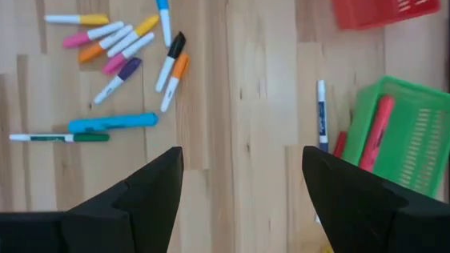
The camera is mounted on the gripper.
- If I pad the canvas so the loose markers at (117, 45) ends up centred, which side needs the extra padding, right or left?
- Left
- Sliding the camera sideways to get the loose markers at (117, 45) out of the shot quickest, which way should it move, right or left?
- Right
